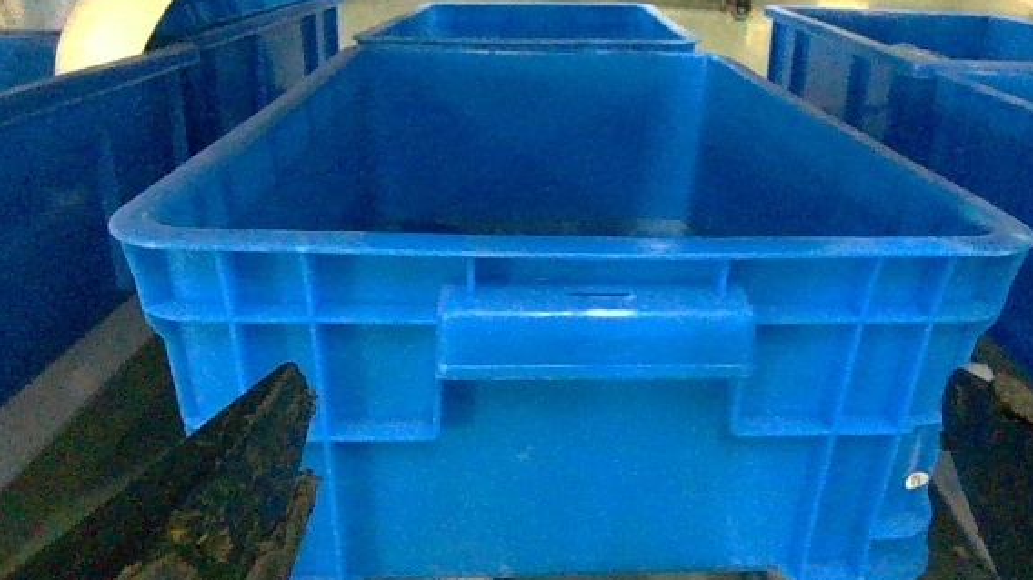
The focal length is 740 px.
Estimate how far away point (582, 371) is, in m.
0.240
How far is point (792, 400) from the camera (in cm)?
27.3
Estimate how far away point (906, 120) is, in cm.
64.7
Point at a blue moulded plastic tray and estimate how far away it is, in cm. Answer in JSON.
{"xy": [615, 313], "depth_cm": 23.7}
